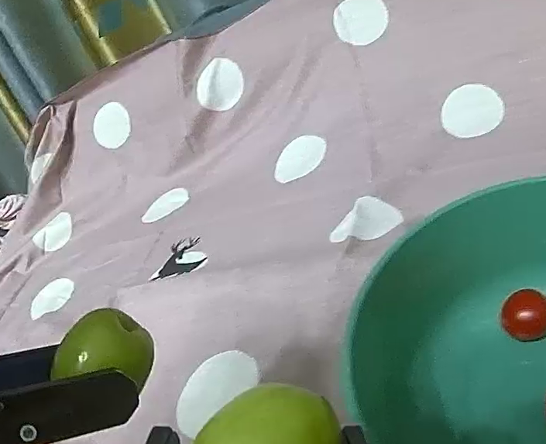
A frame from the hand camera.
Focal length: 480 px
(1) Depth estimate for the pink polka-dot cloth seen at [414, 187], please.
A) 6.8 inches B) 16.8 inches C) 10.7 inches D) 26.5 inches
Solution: B
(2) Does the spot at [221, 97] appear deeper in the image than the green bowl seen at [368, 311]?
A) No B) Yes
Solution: B
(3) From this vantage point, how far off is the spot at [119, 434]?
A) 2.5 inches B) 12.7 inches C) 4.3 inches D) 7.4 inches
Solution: B
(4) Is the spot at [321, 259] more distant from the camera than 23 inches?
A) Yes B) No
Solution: B
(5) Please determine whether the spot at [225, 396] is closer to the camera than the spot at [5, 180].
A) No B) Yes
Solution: B
